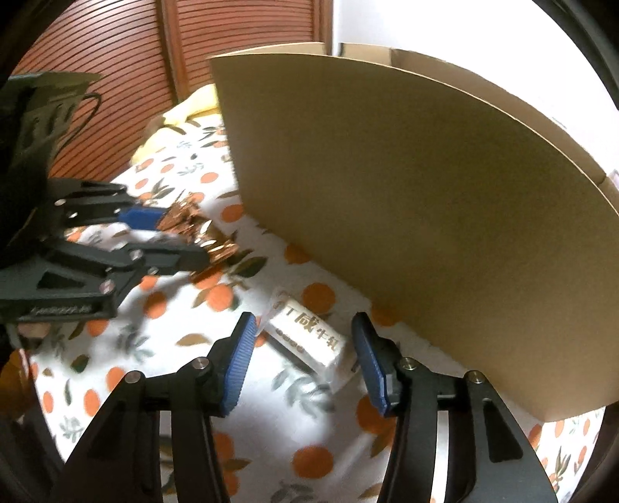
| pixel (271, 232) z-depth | 7 in |
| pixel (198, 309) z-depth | 5 in |
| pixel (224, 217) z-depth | 7 in |
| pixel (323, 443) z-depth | 4 in |
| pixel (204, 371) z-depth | 3 in |
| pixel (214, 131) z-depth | 11 in |
